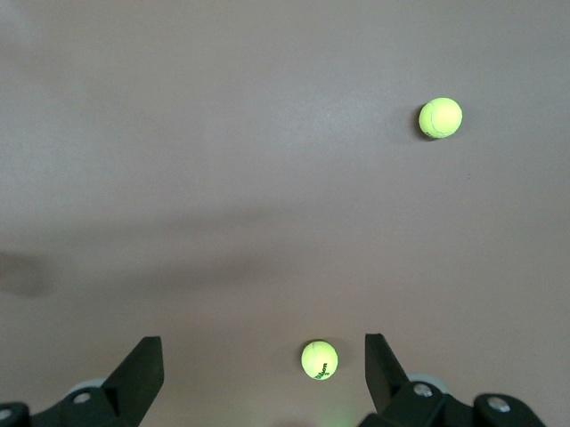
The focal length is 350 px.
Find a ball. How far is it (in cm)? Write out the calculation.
Position in the image: (321, 359)
Edge pixels: (300, 360), (337, 360)
Size in pixels = 337 - 300 = 37 px
Physical size ≈ 7.1 cm
Depth = focal length * physical size / size in pixels = 350 * 7.1 / 37 = 67.2 cm
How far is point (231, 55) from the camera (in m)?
0.594
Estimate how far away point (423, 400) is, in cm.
9.9
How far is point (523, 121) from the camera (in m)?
0.620
